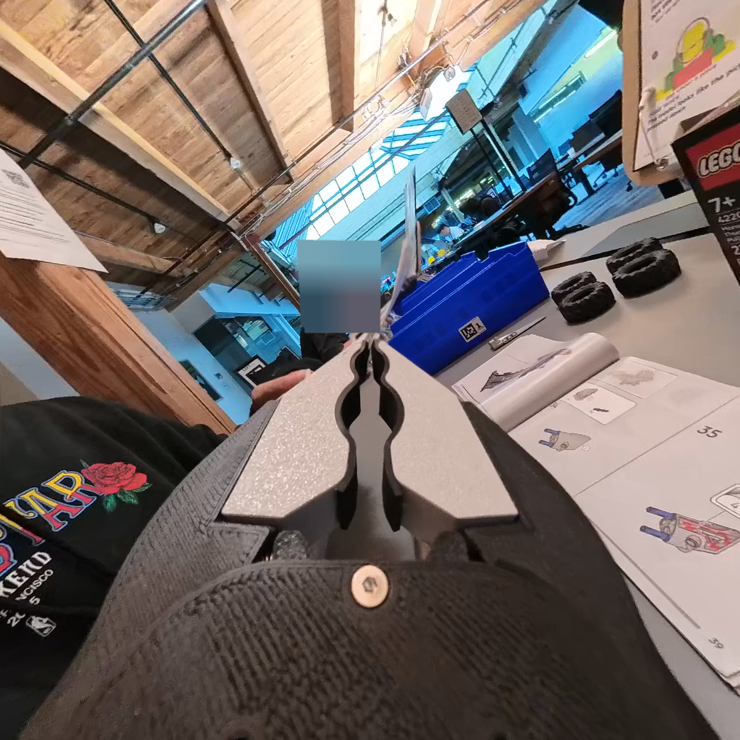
If I'm looking through this camera, how far away is the spot at pixel (488, 22)? Give it in inches.
About 167.7 inches.
What's farther from the viewpoint: the spot at pixel (523, 209) or the spot at pixel (512, 273)?
The spot at pixel (523, 209).
Find the distance between the spot at pixel (266, 23) and the camera. Give it in inches.
About 112.7 inches.
Identify the one closer to the camera: the spot at pixel (726, 412) or the spot at pixel (441, 434).
The spot at pixel (441, 434).
